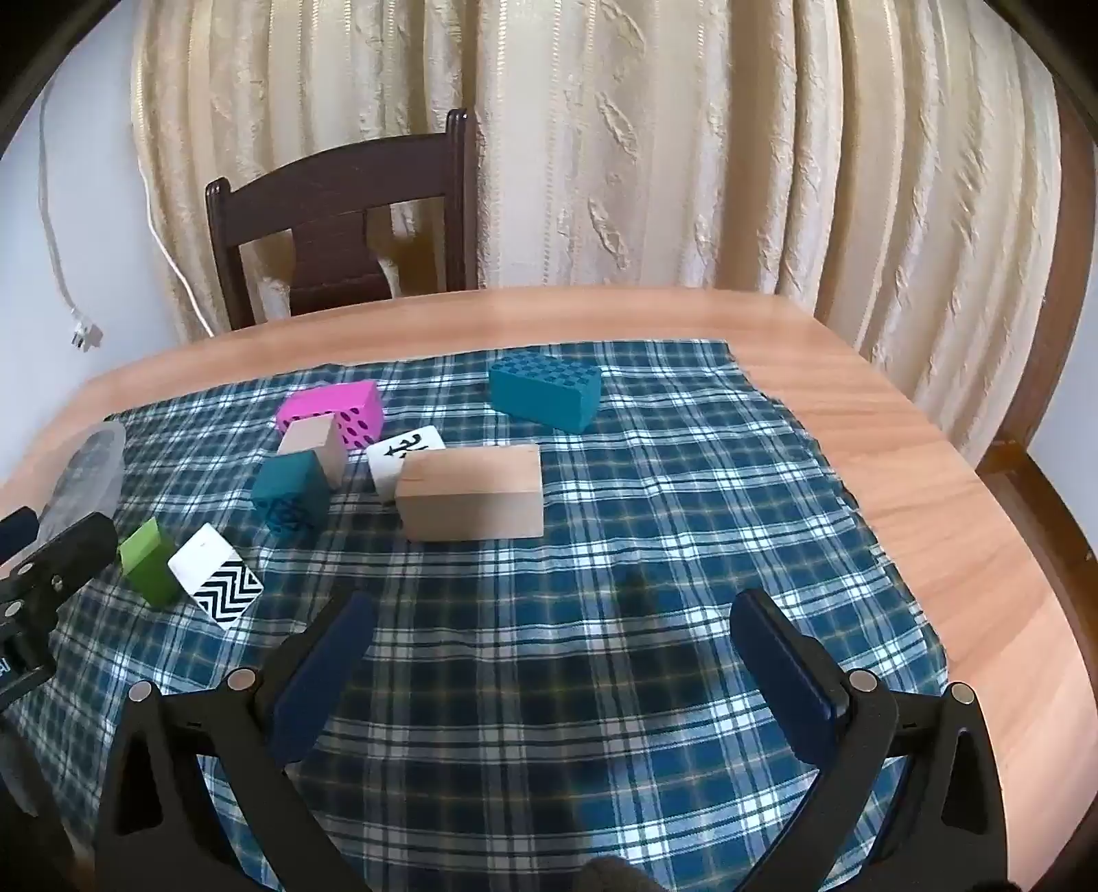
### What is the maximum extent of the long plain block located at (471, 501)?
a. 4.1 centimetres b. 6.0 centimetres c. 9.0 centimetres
b

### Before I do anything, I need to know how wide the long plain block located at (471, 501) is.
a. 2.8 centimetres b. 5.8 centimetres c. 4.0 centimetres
c

